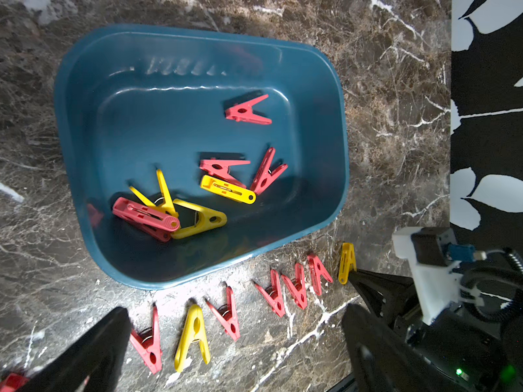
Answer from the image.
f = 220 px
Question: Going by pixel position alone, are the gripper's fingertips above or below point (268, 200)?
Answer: below

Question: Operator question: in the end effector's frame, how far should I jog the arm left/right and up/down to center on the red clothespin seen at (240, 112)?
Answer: right 0.7 cm, up 5.0 cm

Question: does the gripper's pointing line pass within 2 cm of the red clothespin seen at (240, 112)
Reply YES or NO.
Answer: NO

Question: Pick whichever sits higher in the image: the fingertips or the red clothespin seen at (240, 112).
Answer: the red clothespin seen at (240, 112)

